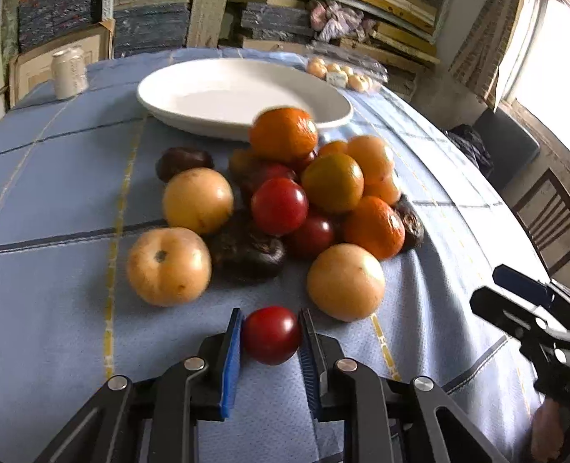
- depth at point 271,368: 5 inches
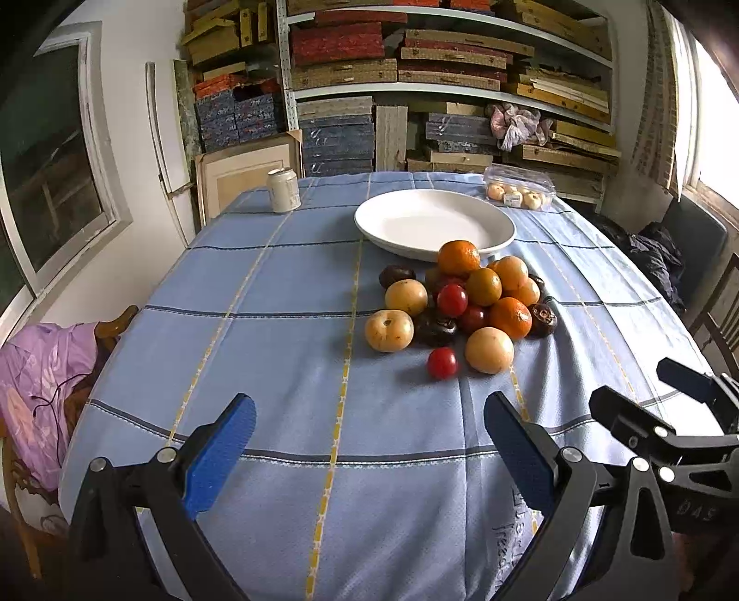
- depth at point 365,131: 50 inches
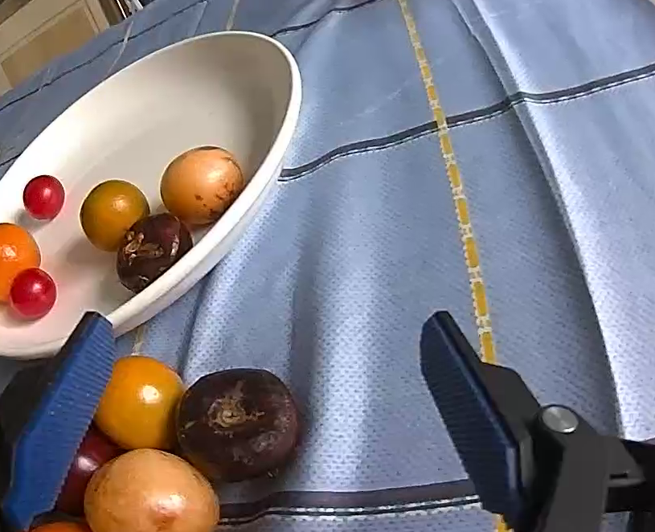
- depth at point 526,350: 6 inches
